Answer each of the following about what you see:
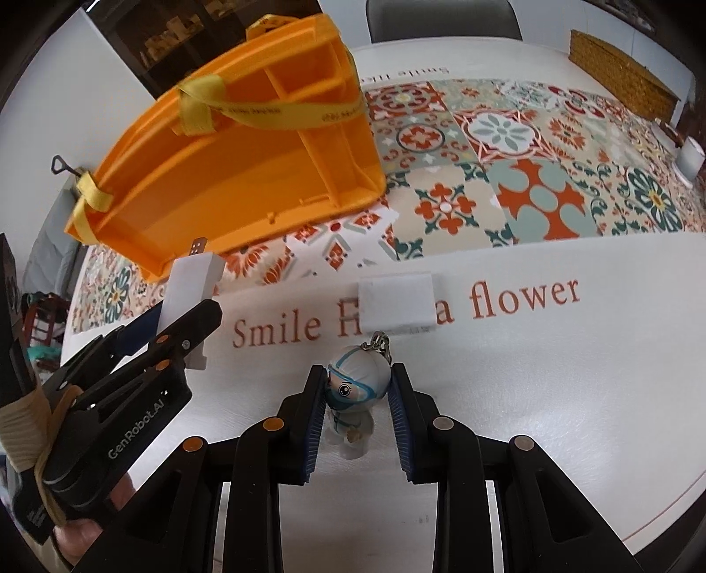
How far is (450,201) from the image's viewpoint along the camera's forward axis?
0.201 metres

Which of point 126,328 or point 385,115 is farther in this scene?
point 385,115

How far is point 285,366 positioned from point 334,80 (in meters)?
0.187

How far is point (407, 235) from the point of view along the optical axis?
0.199m

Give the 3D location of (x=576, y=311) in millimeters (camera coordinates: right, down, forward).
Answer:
(155, 5, 147)

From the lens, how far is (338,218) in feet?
0.730

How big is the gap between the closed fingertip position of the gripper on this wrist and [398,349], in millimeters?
51

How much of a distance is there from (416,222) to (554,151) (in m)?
0.184

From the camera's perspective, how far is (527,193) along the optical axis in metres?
0.186

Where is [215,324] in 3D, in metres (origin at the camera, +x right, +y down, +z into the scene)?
(-0.084, 0.012, 0.147)

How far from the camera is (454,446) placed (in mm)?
64

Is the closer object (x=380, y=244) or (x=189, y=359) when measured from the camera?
(x=189, y=359)

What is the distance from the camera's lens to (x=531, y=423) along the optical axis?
13.3 cm

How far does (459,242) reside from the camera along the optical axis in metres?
0.187

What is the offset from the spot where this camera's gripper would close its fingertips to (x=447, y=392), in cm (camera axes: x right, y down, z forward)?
(5.5, 1.9, 2.6)

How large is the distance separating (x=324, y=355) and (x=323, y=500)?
104mm

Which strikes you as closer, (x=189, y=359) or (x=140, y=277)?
(x=189, y=359)

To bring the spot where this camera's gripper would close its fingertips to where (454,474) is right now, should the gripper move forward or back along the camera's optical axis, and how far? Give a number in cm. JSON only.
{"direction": "back", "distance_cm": 7.6}

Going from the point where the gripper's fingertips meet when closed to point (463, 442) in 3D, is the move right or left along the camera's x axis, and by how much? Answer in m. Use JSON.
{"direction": "right", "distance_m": 0.029}

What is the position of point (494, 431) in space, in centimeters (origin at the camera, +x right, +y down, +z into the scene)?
(8.5, 7.8, 13.9)

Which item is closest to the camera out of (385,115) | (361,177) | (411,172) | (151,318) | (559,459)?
(559,459)

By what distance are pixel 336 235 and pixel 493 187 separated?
0.141m

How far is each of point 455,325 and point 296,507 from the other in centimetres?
16.9

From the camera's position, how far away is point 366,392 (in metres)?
0.099

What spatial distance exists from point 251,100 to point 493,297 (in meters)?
0.193

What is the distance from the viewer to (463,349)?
0.162m

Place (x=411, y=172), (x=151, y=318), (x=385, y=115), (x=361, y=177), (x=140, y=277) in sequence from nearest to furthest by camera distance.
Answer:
(x=151, y=318) → (x=361, y=177) → (x=411, y=172) → (x=385, y=115) → (x=140, y=277)
